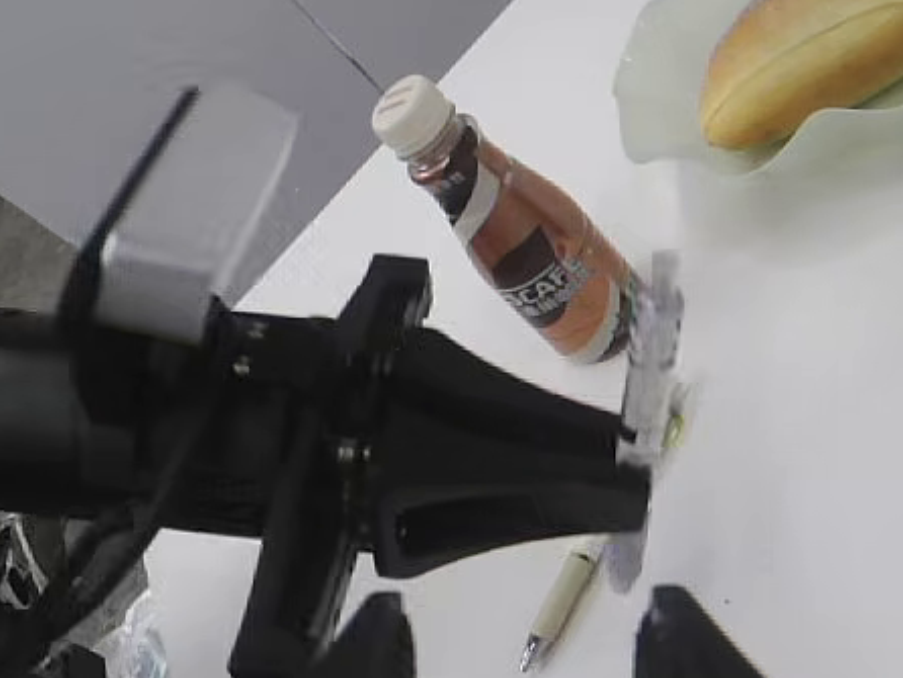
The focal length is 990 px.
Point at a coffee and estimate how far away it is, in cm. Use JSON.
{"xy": [525, 237], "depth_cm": 44.9}
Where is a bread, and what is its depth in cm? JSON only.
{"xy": [823, 39], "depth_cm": 44.9}
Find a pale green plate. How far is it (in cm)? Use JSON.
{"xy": [675, 86], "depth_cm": 54.0}
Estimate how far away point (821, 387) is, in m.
0.413
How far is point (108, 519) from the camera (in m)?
0.267
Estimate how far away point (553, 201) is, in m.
0.457
